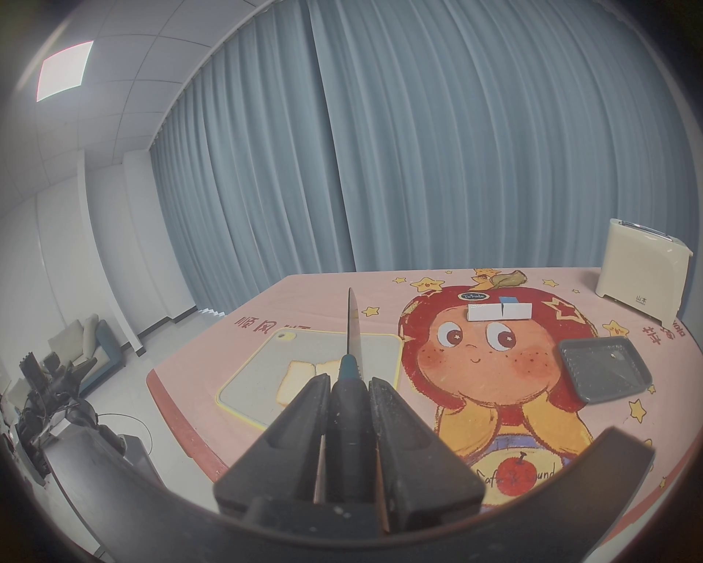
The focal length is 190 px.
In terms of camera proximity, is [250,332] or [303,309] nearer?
[250,332]

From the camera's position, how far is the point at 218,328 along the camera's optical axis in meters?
0.433

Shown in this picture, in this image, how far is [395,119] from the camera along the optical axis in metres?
0.777

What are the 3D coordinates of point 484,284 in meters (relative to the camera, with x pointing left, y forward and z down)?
(-0.310, 0.394, 0.005)

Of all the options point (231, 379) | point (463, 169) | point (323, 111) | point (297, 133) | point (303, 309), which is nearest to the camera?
point (231, 379)

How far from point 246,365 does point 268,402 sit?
0.105 metres

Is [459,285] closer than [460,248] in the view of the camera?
Yes

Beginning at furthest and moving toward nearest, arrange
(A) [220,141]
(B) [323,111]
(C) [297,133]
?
(A) [220,141] → (C) [297,133] → (B) [323,111]

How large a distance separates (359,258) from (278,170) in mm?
800

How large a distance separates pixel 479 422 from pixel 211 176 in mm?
2165

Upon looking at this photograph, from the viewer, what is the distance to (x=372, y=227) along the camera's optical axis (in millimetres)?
1050

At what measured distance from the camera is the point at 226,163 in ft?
4.083

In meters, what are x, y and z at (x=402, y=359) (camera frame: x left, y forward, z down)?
(-0.072, 0.256, 0.110)

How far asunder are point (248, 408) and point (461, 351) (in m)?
0.304

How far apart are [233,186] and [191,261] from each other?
4.917 feet

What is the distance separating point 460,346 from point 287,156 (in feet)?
4.349

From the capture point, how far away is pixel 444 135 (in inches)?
28.14

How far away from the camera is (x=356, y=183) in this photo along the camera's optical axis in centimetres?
96.2

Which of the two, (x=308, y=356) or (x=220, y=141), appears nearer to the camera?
(x=308, y=356)

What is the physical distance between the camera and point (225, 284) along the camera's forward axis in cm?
194.5

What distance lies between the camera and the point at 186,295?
2529 mm

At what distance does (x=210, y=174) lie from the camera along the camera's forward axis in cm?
134.5

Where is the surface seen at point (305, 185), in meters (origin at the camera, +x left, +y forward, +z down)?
(0.287, 1.074, -0.593)
